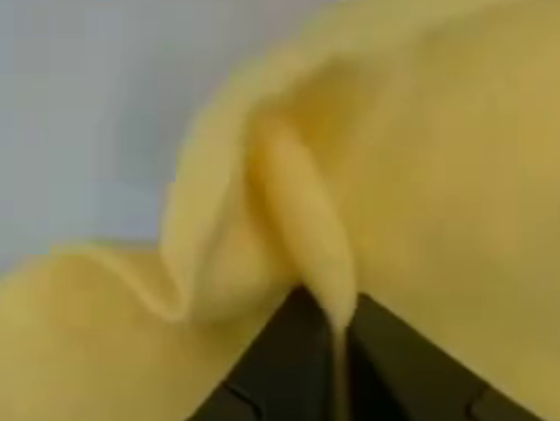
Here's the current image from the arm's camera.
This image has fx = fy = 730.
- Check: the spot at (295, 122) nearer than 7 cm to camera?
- no
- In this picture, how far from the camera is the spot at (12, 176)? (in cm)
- around 10.6 cm
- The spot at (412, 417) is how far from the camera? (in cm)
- around 6.8 cm
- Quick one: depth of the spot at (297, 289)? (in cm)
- around 10.0 cm
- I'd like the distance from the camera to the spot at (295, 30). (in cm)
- around 10.5 cm
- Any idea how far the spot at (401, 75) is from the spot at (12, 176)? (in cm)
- around 5.8 cm
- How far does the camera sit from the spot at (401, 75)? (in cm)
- around 10.2 cm
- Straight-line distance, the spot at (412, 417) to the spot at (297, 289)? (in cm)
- around 3.5 cm
